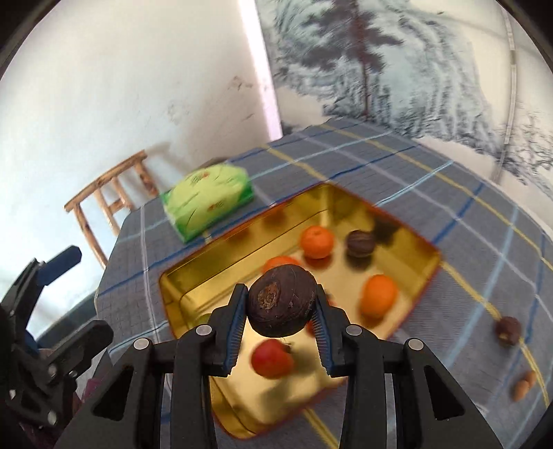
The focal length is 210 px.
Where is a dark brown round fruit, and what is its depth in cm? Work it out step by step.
Location: (282, 301)
Edge pixels: (248, 293), (315, 308)
Apparent span = sqrt((315 - 248)^2 + (308 - 293)^2) = 69 px
Real span ≈ 3.5 cm
Depth = focal length * real span / apparent span = 210 * 3.5 / 69 = 10.7 cm
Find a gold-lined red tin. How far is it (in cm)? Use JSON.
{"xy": [194, 287], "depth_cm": 23.1}
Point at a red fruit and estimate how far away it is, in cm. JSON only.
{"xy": [272, 357], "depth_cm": 14.4}
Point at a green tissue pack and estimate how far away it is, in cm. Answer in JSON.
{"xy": [209, 204], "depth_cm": 28.4}
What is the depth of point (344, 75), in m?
0.567
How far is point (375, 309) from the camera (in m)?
0.165
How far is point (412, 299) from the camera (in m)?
0.183
